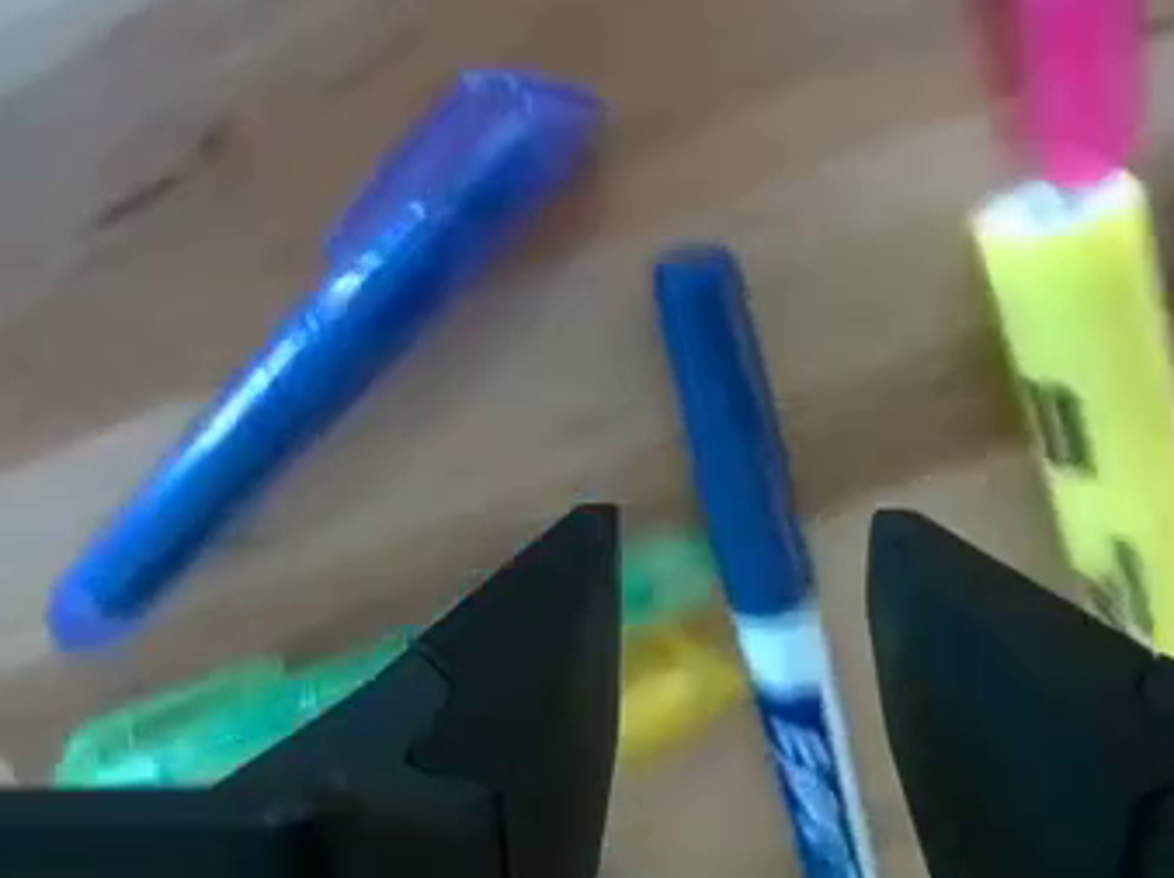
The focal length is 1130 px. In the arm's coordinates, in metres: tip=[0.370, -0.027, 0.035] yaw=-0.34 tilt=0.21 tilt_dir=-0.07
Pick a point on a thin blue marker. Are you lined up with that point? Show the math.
Thin blue marker: pixel (755, 570)
Where the gripper would land: (708, 478)
Offset right in the picture ≈ 0.006 m
Offset up in the picture ≈ -0.013 m
Picture right, in the arm's axes = (cos(yaw), sin(yaw)) = (cos(-0.34), sin(-0.34)) = (0.943, -0.333)
Picture up, in the arm's axes = (-sin(yaw), cos(yaw)) = (0.333, 0.943)
Move = offset right · picture right + offset up · picture up = 0.006 · (0.943, -0.333) + (-0.013) · (0.333, 0.943) = (0.001, -0.014) m
New position = tip + move = (0.370, -0.027) + (0.001, -0.014) = (0.371, -0.041) m
Length of the move = √(0.001² + (-0.014)²) = 0.014 m
Lined up (within 0.02 m)? 0.014 < 0.02, so yes
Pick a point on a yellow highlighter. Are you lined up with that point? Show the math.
Yellow highlighter: pixel (1095, 397)
Where the gripper would land: (708, 478)
Offset right in the picture ≈ 0.042 m
Offset up in the picture ≈ 0.011 m
Picture right, in the arm's axes = (cos(yaw), sin(yaw)) = (cos(-0.34), sin(-0.34)) = (0.943, -0.333)
Picture up, in the arm's axes = (-sin(yaw), cos(yaw)) = (0.333, 0.943)
Move = offset right · picture right + offset up · picture up = 0.042 · (0.943, -0.333) + 0.011 · (0.333, 0.943) = (0.043, -0.004) m
New position = tip + move = (0.370, -0.027) + (0.043, -0.004) = (0.413, -0.031) m
Length of the move = √(0.043² + (-0.004)²) = 0.043 m
Lined up (within 0.02 m)? 0.043 ≥ 0.02, so no
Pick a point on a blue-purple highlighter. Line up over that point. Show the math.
Blue-purple highlighter: pixel (324, 345)
Where the gripper would land: (708, 478)
Offset right in the picture ≈ -0.043 m
Offset up in the picture ≈ 0.019 m
Picture right, in the arm's axes = (cos(yaw), sin(yaw)) = (cos(-0.34), sin(-0.34)) = (0.943, -0.333)
Picture up, in the arm's axes = (-sin(yaw), cos(yaw)) = (0.333, 0.943)
Move = offset right · picture right + offset up · picture up = -0.043 · (0.943, -0.333) + 0.019 · (0.333, 0.943) = (-0.034, 0.032) m
New position = tip + move = (0.370, -0.027) + (-0.034, 0.032) = (0.336, 0.005) m
Length of the move = √((-0.034)² + 0.032²) = 0.047 m
Lined up before moving (within 0.02 m)? 0.047 ≥ 0.02, so no
